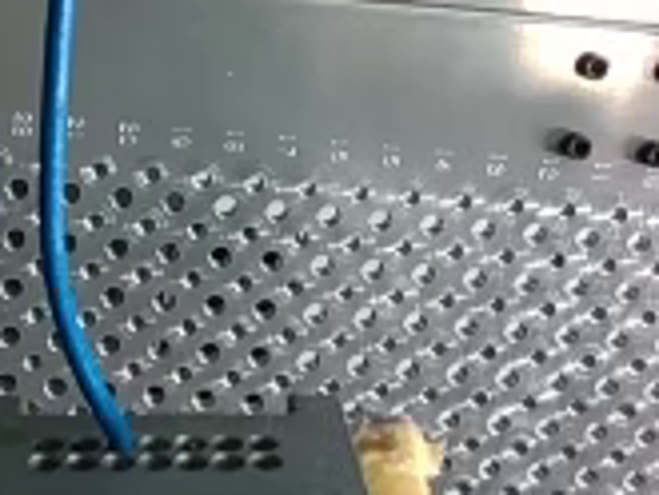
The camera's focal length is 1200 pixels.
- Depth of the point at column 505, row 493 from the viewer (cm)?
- Maybe 51.3 centimetres.
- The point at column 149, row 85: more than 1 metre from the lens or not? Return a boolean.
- False
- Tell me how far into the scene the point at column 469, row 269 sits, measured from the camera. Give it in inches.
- It's 18.9 inches away.
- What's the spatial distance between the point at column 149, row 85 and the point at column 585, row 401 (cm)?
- Straight line: 21.6 centimetres.
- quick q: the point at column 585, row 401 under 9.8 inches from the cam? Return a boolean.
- False
